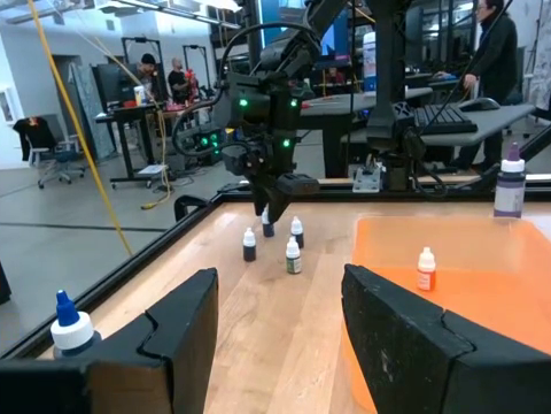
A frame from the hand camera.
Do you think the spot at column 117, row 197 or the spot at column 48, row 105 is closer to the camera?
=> spot at column 117, row 197
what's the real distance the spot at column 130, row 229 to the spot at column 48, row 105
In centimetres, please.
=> 357.5
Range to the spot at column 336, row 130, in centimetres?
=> 114.0
